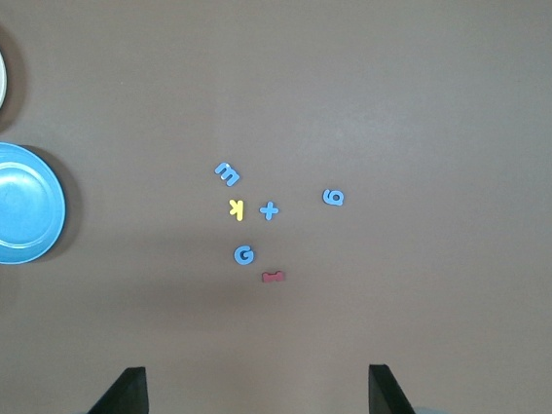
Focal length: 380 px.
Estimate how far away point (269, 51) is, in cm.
58.3
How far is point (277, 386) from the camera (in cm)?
67.7
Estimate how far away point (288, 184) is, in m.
0.616
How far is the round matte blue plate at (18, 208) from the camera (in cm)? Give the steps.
Physical size ≈ 19.1 cm
Opposite edges: (17, 146), (17, 263)
Size in the image = 263 - 146 = 117 px
Distance = focal length × physical size / size in the image = 380 × 19.1 / 117 = 62.0 cm
